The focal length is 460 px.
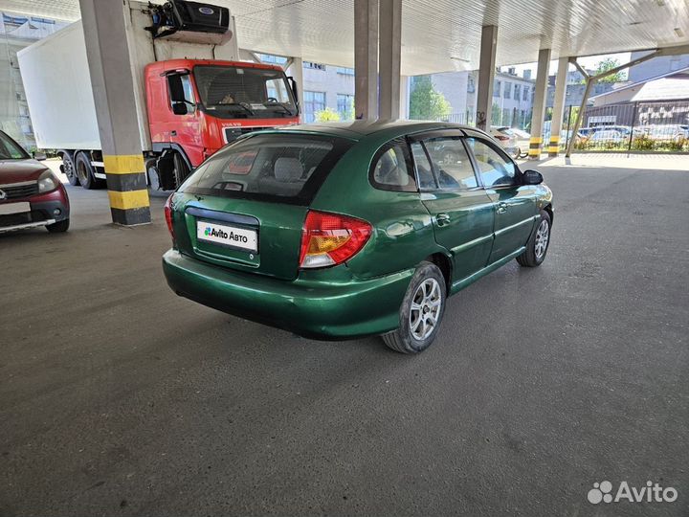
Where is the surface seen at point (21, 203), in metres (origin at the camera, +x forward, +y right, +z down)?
(6.01, -4.25, -0.72)

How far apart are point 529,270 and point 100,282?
14.5 feet

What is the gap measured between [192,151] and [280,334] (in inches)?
229

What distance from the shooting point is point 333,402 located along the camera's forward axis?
2.54 meters

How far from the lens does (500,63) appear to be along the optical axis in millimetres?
26859

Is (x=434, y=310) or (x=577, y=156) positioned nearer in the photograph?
(x=434, y=310)

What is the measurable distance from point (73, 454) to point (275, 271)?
1282 mm

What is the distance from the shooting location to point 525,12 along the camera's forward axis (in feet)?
48.7

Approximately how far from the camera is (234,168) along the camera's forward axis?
301 cm

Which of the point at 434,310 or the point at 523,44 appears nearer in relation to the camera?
the point at 434,310

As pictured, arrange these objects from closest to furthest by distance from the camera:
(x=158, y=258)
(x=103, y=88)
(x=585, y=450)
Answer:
(x=585, y=450) → (x=158, y=258) → (x=103, y=88)

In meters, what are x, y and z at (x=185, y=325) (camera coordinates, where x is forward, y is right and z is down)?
(3.53, -1.23, 0.51)

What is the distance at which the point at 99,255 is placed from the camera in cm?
562

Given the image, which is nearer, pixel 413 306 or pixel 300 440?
pixel 300 440

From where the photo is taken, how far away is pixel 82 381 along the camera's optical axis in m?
2.73

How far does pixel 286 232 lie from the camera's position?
8.12ft

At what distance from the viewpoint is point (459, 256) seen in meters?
3.22

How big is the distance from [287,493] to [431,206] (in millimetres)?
1834

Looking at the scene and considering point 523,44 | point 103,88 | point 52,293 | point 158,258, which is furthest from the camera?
point 523,44

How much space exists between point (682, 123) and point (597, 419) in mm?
40010

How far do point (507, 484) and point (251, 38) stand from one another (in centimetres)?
1990

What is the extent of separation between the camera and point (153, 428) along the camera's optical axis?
2.30 metres

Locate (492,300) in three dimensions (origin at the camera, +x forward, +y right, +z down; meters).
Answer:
(4.03, 1.30, 0.37)
